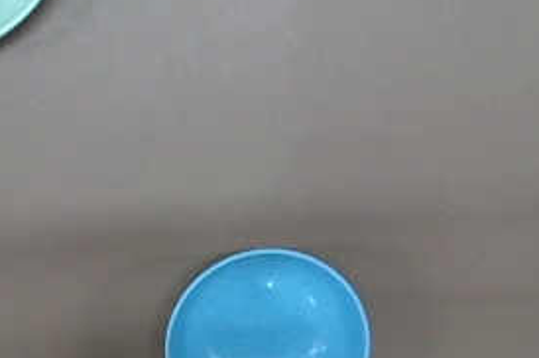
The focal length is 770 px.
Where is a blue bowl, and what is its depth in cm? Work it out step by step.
Location: (270, 329)
Opposite edges: (166, 347), (368, 347)
Apparent size = 368 - 166 = 202 px
Physical size ≈ 13.4 cm
Distance = focal length × physical size / apparent size = 770 × 13.4 / 202 = 51.1 cm
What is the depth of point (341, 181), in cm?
52.5
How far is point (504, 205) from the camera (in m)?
0.533
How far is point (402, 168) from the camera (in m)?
0.524
